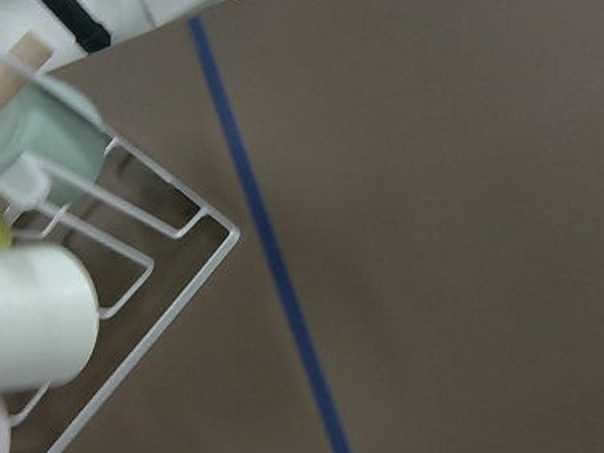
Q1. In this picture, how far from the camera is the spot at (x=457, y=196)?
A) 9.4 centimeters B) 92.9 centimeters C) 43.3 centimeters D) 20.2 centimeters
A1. C)

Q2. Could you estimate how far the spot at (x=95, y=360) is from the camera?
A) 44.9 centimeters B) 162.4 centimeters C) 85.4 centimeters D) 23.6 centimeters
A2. A)

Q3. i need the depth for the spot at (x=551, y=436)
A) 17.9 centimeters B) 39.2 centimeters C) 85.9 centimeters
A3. B)

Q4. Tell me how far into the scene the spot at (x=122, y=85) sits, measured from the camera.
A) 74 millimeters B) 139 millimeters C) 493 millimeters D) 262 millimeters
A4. C)

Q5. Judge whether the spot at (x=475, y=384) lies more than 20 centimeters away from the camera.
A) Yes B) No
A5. A)

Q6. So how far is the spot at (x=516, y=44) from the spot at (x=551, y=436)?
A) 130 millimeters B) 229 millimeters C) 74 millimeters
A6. B)

